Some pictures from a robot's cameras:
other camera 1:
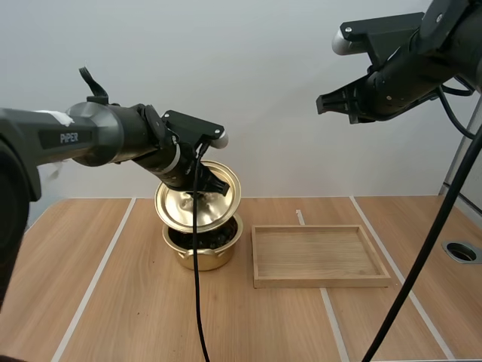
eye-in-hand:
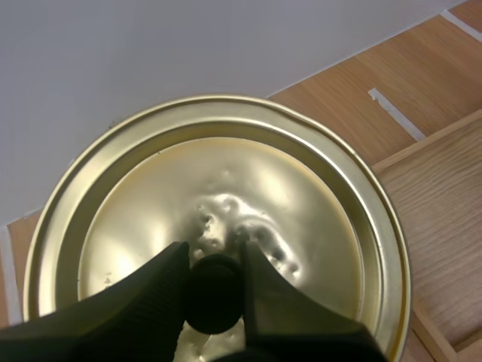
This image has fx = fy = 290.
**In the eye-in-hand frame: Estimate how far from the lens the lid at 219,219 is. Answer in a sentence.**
I'd say 14.3 cm.

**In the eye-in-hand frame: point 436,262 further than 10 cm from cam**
yep

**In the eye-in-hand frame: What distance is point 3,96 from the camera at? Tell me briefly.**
Looks like 21.7 cm.

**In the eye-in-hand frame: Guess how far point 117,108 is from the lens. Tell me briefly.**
27.4 cm from the camera.

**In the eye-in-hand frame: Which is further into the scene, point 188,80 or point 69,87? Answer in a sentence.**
I think point 188,80.

